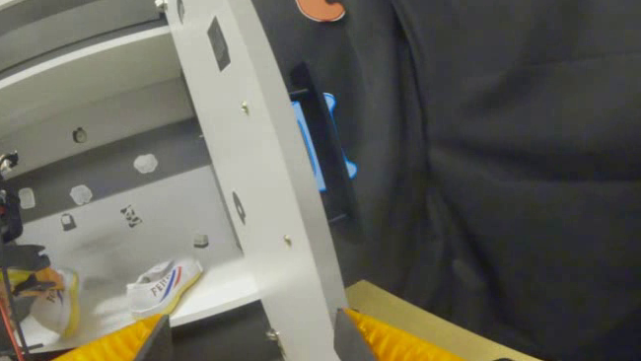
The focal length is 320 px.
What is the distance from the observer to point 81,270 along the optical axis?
528mm

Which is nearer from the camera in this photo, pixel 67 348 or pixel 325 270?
pixel 325 270

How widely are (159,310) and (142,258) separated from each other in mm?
285

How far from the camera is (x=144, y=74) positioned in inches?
19.87

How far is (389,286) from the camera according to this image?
3.371 ft

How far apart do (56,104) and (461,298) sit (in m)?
1.30

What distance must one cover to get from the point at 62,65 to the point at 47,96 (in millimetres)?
141

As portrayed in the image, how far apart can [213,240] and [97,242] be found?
0.887ft

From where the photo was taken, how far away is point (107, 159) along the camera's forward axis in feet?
1.85

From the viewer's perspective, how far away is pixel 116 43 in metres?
0.34

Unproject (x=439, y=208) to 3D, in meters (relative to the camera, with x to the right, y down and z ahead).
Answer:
(0.394, 0.099, 0.982)

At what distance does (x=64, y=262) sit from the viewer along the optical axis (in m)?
0.51

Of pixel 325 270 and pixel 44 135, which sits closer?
pixel 325 270

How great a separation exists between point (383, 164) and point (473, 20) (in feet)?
1.79

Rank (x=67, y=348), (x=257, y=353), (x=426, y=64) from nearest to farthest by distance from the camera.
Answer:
1. (x=67, y=348)
2. (x=257, y=353)
3. (x=426, y=64)

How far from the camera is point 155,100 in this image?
60.7cm

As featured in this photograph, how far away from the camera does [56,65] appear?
29.5 cm

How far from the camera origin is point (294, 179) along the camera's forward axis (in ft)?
0.53

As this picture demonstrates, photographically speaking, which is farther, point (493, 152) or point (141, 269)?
point (493, 152)

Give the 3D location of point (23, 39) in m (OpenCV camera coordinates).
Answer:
(-0.552, -0.332, 0.347)

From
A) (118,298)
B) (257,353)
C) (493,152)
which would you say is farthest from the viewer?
(493,152)

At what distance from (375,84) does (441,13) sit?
337 mm

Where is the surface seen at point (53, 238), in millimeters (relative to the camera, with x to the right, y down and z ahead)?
(-577, 147, 500)
